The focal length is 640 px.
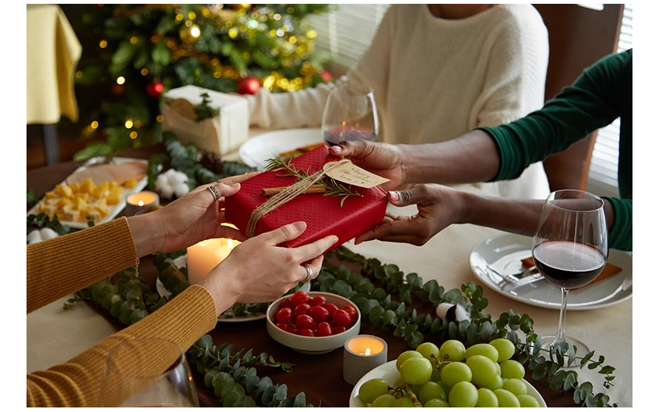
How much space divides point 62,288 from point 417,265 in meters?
0.75

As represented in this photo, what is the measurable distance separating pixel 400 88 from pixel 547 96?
0.58 meters

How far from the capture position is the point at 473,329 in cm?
113

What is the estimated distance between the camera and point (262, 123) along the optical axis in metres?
2.28

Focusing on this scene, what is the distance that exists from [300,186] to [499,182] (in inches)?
44.9

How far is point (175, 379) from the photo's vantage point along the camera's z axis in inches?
25.7

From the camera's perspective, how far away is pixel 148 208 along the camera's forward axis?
4.91ft

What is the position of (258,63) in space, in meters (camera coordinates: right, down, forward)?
(-0.38, -0.77, 3.44)

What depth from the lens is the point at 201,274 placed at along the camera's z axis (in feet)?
4.16

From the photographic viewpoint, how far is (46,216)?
1.57m

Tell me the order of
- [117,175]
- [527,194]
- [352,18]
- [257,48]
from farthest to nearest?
[352,18]
[257,48]
[527,194]
[117,175]

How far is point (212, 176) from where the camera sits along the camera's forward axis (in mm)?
1798

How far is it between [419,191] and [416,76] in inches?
44.5

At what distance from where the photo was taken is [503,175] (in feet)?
5.96

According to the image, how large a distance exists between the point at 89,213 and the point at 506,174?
3.74ft

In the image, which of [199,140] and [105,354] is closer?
[105,354]

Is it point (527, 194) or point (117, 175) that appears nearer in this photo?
point (117, 175)

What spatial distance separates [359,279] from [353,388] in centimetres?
33

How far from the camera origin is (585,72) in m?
1.82

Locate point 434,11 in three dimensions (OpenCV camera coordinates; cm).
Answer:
(38, -71, 233)

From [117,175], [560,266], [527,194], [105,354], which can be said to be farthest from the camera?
[527,194]

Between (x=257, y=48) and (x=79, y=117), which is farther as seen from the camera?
(x=79, y=117)

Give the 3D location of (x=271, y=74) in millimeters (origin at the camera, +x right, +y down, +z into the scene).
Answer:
(-312, -707, 3422)
